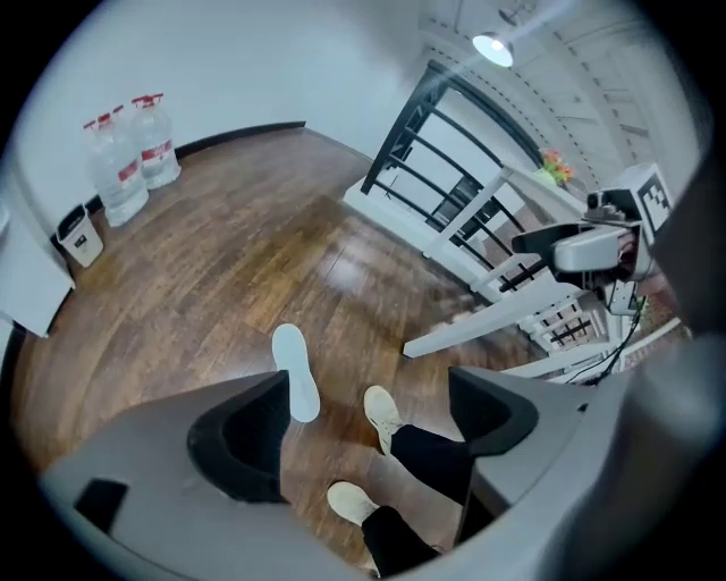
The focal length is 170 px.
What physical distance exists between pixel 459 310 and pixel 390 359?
0.683 metres

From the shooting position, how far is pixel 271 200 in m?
0.868

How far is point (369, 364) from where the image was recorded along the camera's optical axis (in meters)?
0.651

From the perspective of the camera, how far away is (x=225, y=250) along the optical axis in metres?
0.614

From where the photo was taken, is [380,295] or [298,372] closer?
[298,372]

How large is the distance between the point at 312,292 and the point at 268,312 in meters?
0.198

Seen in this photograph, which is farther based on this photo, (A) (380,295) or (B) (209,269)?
(A) (380,295)

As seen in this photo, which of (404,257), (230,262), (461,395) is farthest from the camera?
(404,257)

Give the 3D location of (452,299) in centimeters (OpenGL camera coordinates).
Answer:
(59.7, -6.9, -110.7)

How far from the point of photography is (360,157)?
187.1 cm

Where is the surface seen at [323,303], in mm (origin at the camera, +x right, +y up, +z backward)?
(-175, -61, -703)

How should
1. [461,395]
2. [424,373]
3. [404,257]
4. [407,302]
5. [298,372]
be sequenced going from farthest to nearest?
[404,257] > [407,302] > [424,373] > [298,372] > [461,395]

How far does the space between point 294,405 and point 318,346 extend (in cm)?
22.0

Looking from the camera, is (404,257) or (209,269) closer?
(209,269)

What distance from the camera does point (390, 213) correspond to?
1.131 metres

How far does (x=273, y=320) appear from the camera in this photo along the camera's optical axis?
0.581 meters

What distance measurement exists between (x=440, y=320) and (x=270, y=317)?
882mm

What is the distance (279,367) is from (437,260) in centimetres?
122.6

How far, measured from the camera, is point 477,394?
0.062 meters

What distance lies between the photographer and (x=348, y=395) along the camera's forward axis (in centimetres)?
55.8

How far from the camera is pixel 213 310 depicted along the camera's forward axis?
494 millimetres

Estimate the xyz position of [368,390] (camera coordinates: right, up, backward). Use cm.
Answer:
(0.9, -38.3, -58.6)

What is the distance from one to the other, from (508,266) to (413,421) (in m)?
1.202
